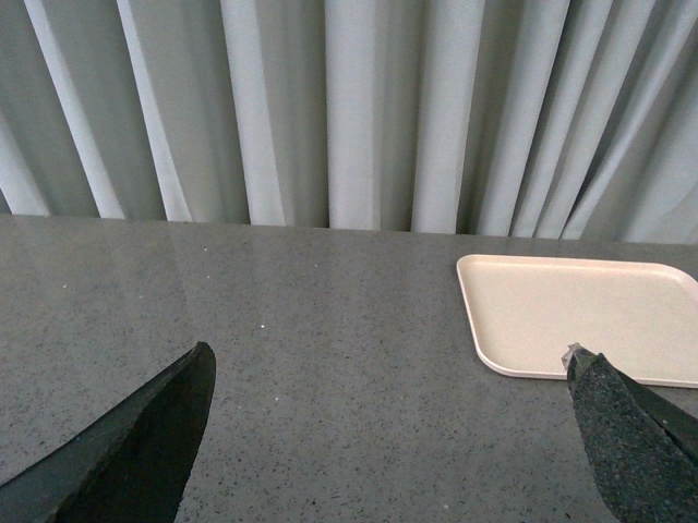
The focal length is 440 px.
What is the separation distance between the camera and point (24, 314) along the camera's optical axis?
0.504 metres

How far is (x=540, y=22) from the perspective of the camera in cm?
50.6

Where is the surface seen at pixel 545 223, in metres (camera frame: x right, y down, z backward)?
(0.305, -0.068, -0.671)

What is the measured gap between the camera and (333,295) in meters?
0.541

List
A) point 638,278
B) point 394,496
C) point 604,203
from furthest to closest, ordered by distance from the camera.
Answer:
point 604,203 > point 638,278 > point 394,496

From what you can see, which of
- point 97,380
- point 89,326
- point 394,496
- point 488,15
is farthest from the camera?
point 488,15

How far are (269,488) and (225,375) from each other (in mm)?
132

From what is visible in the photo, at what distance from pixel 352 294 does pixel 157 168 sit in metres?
0.372

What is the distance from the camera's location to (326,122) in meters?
0.644

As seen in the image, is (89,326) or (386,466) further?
(89,326)

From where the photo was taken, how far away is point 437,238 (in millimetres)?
690

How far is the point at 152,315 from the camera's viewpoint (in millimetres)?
503

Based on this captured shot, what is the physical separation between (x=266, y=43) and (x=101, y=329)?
0.401 m

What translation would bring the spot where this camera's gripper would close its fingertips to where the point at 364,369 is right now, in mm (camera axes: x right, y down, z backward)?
(7, 79, -327)

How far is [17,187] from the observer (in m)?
0.714

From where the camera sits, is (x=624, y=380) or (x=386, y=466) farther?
(x=386, y=466)

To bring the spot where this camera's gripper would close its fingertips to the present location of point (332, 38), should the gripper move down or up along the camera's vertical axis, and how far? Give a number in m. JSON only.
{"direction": "up", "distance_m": 0.311}

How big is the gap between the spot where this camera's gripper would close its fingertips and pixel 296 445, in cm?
28.5

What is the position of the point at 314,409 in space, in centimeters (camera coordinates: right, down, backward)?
(-3.0, 12.6, -38.6)

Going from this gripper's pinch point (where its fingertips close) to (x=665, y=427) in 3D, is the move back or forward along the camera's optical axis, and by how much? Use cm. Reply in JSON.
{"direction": "back", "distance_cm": 2.9}

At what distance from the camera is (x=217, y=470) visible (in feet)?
1.093

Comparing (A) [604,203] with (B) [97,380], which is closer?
(B) [97,380]

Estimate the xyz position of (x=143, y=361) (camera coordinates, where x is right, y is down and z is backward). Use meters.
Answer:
(-0.208, 0.095, -0.438)

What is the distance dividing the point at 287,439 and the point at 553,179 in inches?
20.47

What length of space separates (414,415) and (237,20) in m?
0.502

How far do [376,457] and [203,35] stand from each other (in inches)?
22.32

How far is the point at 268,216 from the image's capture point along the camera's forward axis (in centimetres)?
71.3
